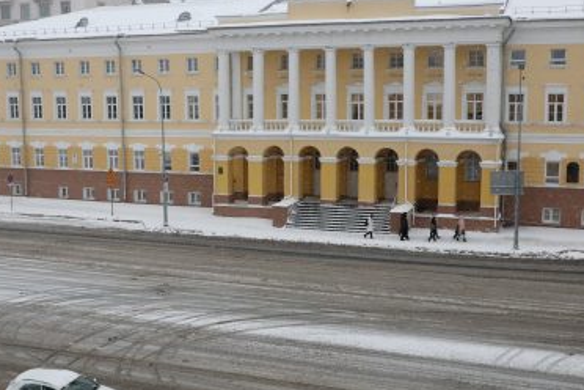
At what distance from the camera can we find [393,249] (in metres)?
38.9

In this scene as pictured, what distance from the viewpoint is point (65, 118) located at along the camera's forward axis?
56.0 m

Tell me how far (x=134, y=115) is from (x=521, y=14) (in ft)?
90.9

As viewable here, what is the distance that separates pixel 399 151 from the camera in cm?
4468

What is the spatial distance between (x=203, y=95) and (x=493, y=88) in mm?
20082

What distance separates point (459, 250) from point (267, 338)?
1736 cm

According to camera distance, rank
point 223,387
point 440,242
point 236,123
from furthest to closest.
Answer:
point 236,123 > point 440,242 > point 223,387

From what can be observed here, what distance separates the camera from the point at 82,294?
95.8 ft

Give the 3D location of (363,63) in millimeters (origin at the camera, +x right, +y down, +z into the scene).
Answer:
(4570, -8402, 46846)

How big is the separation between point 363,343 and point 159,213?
29445 mm

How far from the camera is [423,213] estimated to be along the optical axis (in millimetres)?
45273

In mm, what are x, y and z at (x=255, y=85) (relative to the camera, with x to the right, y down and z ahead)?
(-2433, -7189, 48029)

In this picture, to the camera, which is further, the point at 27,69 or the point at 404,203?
the point at 27,69

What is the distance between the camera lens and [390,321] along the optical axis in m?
25.7

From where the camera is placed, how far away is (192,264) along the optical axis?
34.9 meters

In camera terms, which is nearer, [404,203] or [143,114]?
[404,203]

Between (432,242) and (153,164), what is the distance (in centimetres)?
2288

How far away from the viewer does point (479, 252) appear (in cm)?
3793

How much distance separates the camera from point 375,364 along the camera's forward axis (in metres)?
21.6

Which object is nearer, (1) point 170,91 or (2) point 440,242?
(2) point 440,242

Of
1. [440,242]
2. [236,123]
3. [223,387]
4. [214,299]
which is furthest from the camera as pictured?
[236,123]

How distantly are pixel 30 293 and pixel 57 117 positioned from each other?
96.9 ft

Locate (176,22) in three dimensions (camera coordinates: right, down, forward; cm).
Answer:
(-846, -1260, 5325)
